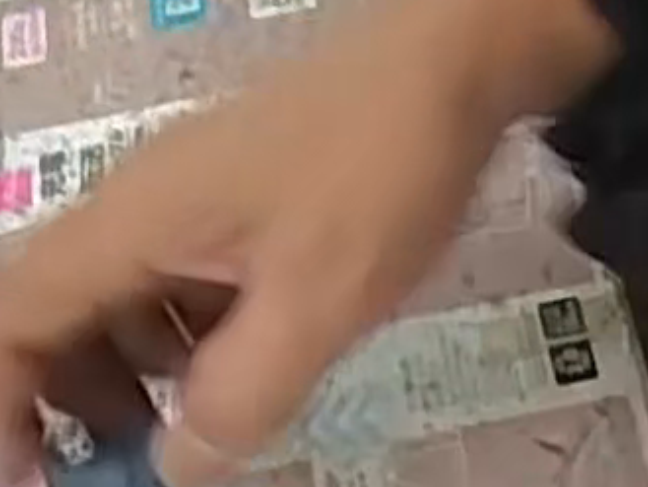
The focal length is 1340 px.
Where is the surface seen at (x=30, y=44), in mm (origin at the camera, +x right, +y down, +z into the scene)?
(-102, -70, 477)

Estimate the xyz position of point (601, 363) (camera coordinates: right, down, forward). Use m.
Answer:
(0.083, 0.036, 0.396)

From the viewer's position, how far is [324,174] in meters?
0.283

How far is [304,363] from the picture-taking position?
0.281 m

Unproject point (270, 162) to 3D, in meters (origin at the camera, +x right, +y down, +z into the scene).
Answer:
(-0.011, -0.017, 0.285)

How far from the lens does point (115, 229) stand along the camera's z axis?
0.968 ft

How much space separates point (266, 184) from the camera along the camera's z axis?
286 millimetres

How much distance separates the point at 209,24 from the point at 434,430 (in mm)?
166

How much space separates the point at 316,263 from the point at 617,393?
150mm

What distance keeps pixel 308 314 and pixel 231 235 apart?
0.087ft

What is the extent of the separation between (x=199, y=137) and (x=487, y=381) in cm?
14.7

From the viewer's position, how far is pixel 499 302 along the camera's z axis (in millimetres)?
409

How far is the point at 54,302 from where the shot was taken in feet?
0.996

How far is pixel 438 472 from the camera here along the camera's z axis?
1.275 feet

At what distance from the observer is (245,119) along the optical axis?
0.950ft

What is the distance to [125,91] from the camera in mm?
465

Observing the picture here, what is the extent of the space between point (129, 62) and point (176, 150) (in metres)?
0.188

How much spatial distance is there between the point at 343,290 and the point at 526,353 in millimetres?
141
